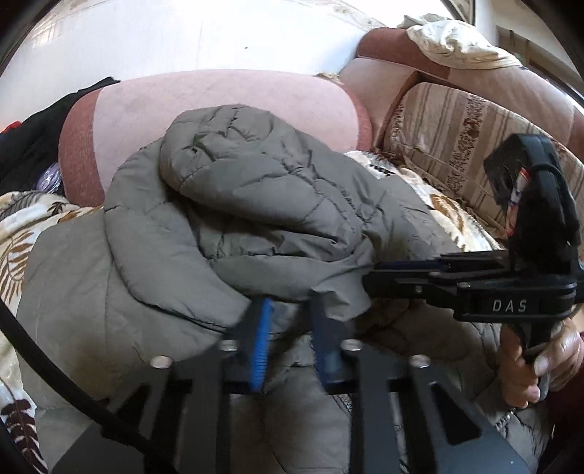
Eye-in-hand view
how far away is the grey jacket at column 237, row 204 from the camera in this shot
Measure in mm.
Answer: approx. 120 mm
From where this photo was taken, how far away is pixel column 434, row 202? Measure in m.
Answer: approx. 0.428 m
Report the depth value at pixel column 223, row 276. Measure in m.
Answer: approx. 0.118 m
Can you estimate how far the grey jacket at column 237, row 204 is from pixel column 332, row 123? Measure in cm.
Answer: approx. 48.1 cm
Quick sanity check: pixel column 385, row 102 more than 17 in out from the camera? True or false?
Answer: true
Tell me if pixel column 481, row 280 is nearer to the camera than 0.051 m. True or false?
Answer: false
